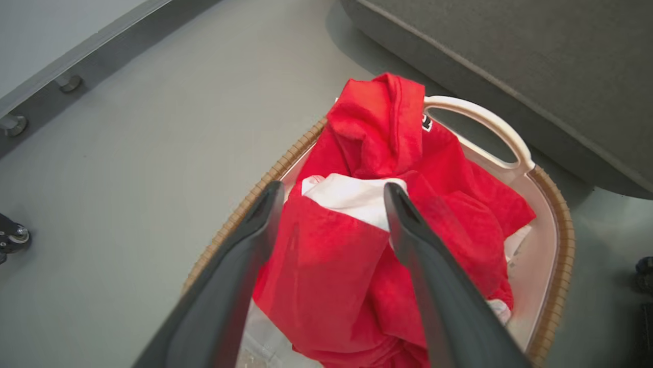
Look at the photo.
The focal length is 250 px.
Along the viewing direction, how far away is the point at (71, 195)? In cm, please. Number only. 34.1
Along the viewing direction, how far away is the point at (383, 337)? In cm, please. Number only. 19.1
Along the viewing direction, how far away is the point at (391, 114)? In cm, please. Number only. 17.2
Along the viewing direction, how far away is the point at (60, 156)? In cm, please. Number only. 36.0
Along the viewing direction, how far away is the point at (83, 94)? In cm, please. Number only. 40.1
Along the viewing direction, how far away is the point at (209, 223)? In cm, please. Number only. 33.7
